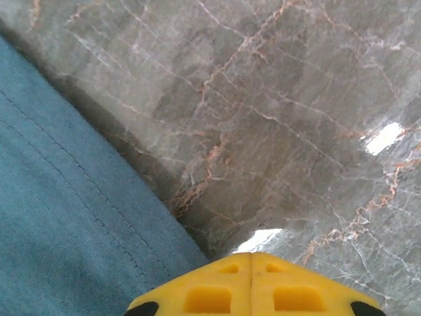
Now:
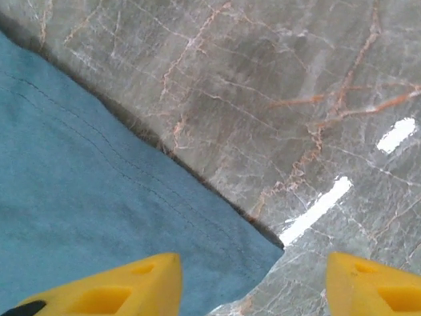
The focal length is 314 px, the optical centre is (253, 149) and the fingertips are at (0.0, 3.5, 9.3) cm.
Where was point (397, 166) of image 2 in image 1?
out of view
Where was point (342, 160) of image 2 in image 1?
[418, 209]
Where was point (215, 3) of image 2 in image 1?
out of view
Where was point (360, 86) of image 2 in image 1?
out of view
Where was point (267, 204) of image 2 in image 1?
[317, 255]
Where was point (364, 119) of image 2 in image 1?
out of view
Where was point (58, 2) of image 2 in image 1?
out of view
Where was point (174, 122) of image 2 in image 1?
[210, 146]
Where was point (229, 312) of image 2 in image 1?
out of view
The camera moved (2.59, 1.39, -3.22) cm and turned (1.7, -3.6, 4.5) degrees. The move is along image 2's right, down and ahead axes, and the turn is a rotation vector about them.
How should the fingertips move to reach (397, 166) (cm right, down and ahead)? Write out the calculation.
Match in image 1: out of view, so can't triangulate
Depth by eye ~ 13.2 cm
Right of the camera = (x - centre x) * depth / focal length = (397 - 253) * 13.2 / 314 = 6.1 cm
Down from the camera = (y - centre y) * depth / focal length = (166 - 149) * 13.2 / 314 = 0.7 cm
From the fingertips = (right, down, depth) - fingertips = (6.1, 0.7, 13.2) - (0.0, 3.5, 9.3) = (6.1, -2.8, 3.9) cm
Between the fingers? no
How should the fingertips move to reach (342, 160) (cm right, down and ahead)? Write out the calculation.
Match in image 1: (418, 209)
Lens distortion: small
With the camera's turn undone = (418, 209) rotated by (-1.7, 3.6, -4.5) degrees = (450, 207)
Disparity in x = 450 - 342 = 108 px
Pixels from centre = 450 - 253 = 197 px
Depth = (focal length * move right - pixels from centre * move ahead) / disparity = (314 * 2.59 - 197 * (-3.22)) / 108 = (813.26 - (-634.34)) / 108 = 1447.6 / 108 = 13.4 cm
Right of the camera = (x - centre x) * depth / focal length = (342 - 253) * 13.4 / 314 = 3.8 cm
Down from the camera = (y - centre y) * depth / focal length = (160 - 149) * 13.4 / 314 = 0.5 cm
From the fingertips = (right, down, depth) - fingertips = (3.8, 0.5, 13.4) - (0.0, 3.5, 9.3) = (3.8, -3.0, 4.1) cm
Between the fingers? no
